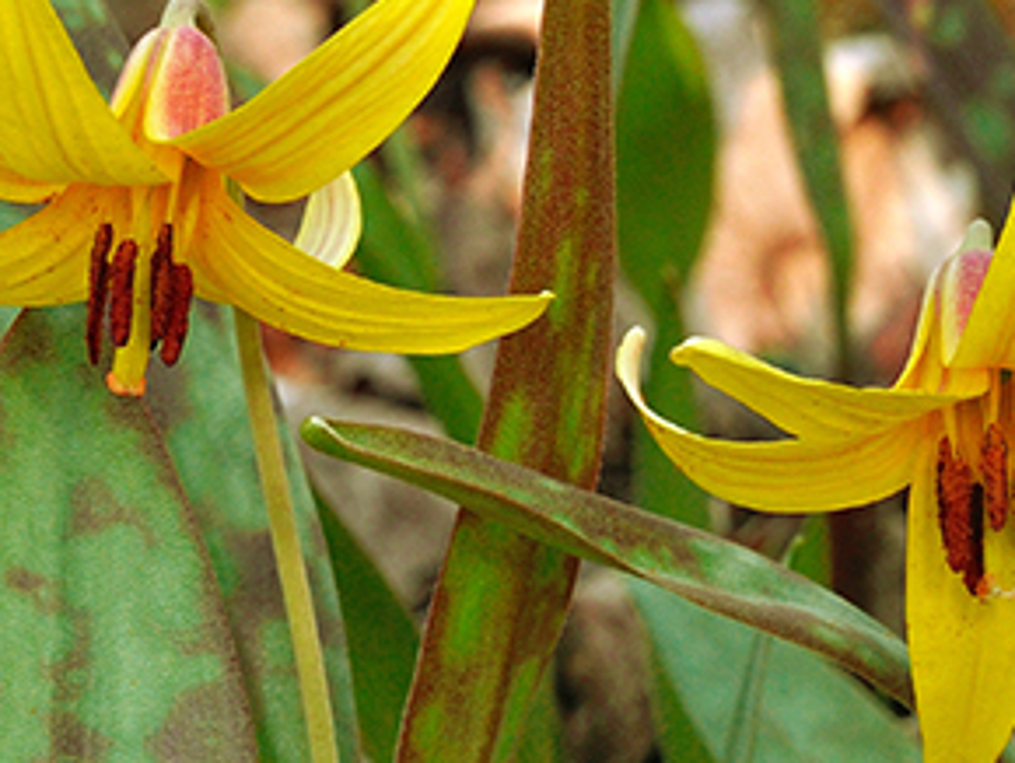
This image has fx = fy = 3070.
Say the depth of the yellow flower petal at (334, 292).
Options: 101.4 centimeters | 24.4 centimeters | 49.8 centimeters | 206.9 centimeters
24.4 centimeters
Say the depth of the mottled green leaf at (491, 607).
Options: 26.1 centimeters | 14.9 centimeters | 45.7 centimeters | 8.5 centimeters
26.1 centimeters
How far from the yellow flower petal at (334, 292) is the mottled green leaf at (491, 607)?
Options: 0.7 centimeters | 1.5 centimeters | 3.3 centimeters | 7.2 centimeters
3.3 centimeters
